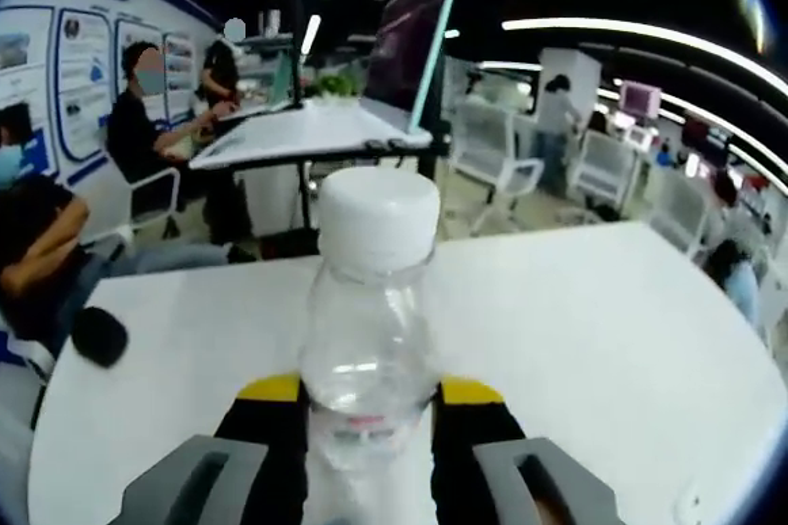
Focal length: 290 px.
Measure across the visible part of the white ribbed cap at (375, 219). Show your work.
True span ≈ 2.9 cm
Opposite edges: (319, 219), (437, 219)
Span in pixels = 437 - 319 = 118 px
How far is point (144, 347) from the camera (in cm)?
21.3
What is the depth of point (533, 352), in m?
0.231
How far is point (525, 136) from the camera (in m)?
2.724
